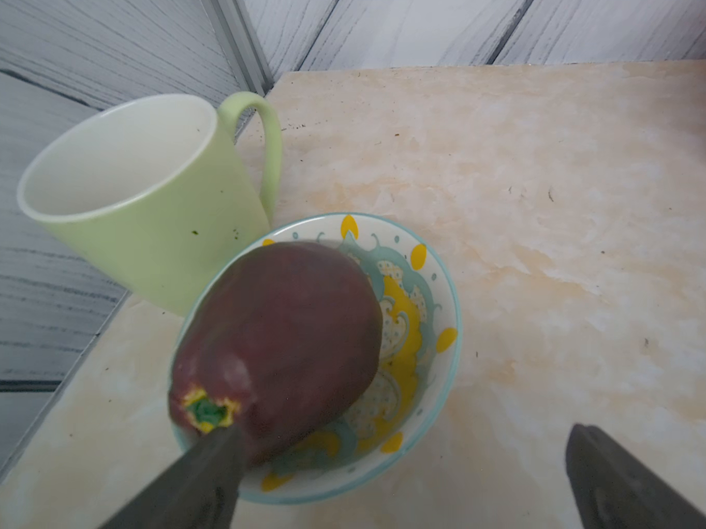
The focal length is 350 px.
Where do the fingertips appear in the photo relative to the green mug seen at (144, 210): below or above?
In the photo, the fingertips are below the green mug seen at (144, 210).
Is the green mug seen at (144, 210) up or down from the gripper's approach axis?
You'd move up.
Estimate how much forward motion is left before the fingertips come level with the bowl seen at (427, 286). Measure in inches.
2.5 in in the pointing direction.
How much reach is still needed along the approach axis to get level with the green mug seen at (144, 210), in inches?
2.1 in forward.
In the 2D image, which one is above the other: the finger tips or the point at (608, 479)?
The finger tips appear above the point at (608, 479) in the 2D image.
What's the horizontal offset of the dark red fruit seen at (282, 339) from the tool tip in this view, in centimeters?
Should be 3.3 cm left.
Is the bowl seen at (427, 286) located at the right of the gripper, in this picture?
yep
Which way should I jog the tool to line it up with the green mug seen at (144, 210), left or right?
Left, no doubt.
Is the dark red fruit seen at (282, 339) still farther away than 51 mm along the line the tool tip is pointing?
nope
